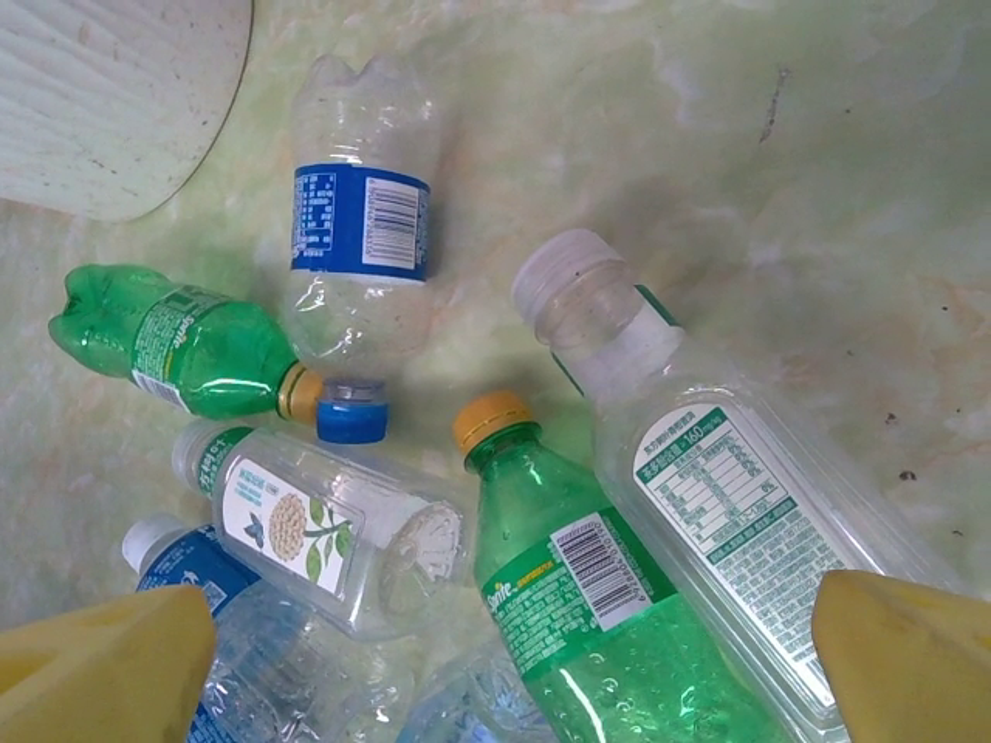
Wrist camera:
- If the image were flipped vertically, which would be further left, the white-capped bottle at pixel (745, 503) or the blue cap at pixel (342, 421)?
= the blue cap
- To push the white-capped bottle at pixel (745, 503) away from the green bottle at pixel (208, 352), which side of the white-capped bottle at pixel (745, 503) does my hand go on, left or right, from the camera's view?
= left
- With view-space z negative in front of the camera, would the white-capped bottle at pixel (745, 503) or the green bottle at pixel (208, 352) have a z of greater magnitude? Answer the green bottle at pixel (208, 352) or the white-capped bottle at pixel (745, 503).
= the green bottle
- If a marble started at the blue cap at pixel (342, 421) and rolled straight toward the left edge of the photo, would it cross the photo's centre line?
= no
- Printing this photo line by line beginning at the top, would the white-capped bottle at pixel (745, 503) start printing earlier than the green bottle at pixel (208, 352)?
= no
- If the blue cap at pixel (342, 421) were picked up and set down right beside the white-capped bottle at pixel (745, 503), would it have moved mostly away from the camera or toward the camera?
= toward the camera
